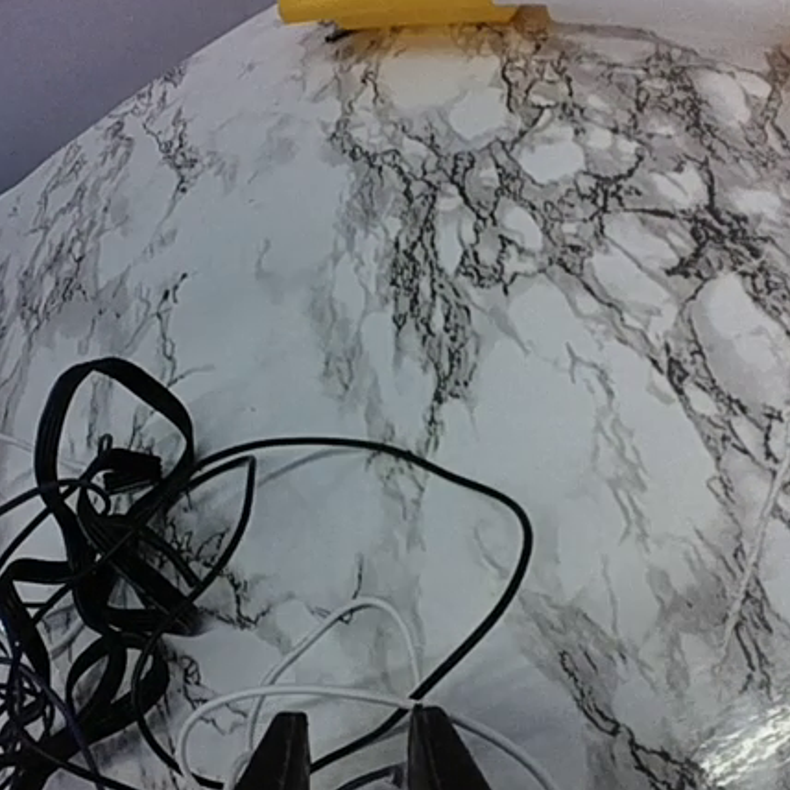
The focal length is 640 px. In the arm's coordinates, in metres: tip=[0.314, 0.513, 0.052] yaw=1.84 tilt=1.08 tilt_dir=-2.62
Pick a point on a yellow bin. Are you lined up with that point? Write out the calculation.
Yellow bin: pixel (359, 4)
Going straight down, the gripper lands at: (435, 747)
Error right in the picture ≈ 0.003 m
Error up in the picture ≈ 0.284 m
Picture right, in the arm's axes = (cos(yaw), sin(yaw)) = (cos(1.84), sin(1.84)) = (-0.266, 0.964)
Picture up, in the arm's axes = (-sin(yaw), cos(yaw)) = (-0.964, -0.266)
Move = error right × picture right + error up × picture up = 0.003 × (-0.266, 0.964) + 0.284 × (-0.964, -0.266) = (-0.275, -0.073) m
New position = tip + move = (0.314, 0.513) + (-0.275, -0.073) = (0.039, 0.440) m
Length of the move = √((-0.275)² + (-0.073)²) = 0.285 m
Lined up (within 0.02 m)? 0.285 ≥ 0.02, so no
